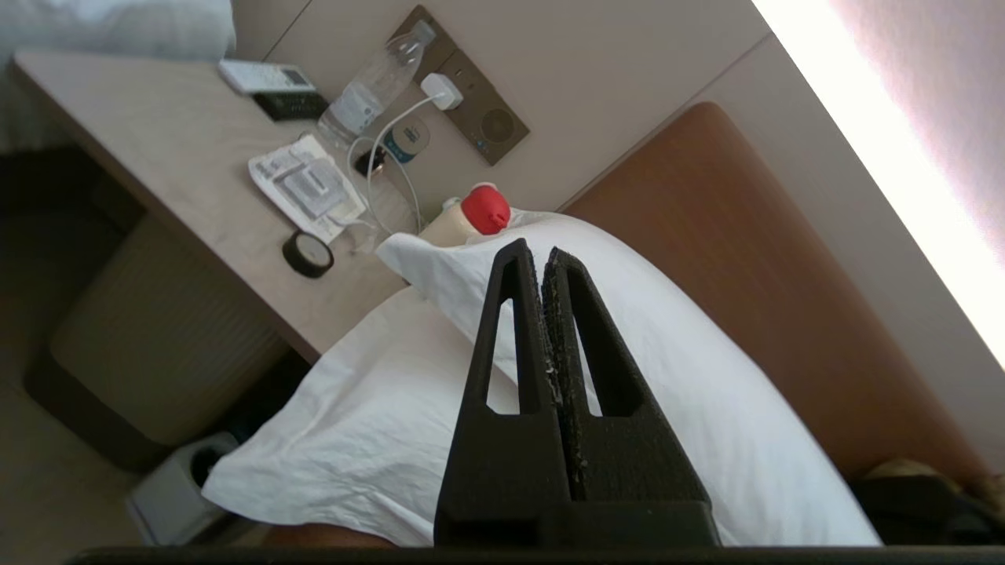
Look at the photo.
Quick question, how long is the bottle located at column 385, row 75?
~0.249 metres
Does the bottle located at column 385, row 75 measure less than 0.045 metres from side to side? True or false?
false
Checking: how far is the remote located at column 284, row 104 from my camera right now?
~0.793 metres
